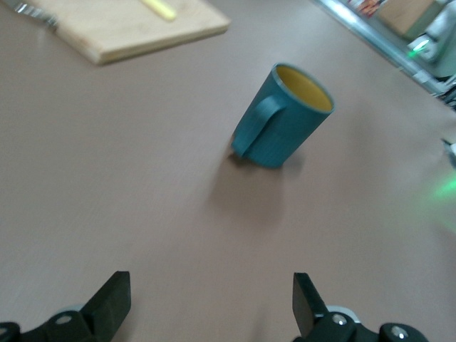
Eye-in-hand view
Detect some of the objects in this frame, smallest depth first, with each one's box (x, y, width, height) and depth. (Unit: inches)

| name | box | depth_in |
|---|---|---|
| teal mug | [232, 63, 102, 104] | 10.5 |
| wooden cutting board | [29, 0, 201, 64] | 12.8 |

